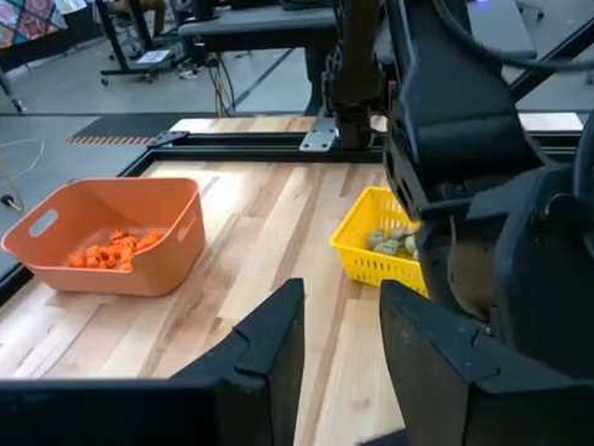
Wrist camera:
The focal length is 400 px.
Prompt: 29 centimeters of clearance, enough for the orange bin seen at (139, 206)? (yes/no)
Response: yes

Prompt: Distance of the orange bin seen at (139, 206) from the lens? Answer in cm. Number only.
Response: 53.1

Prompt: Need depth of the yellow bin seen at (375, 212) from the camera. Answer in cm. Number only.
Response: 47.7

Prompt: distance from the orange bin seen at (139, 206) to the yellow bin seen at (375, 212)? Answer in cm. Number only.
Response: 30.9

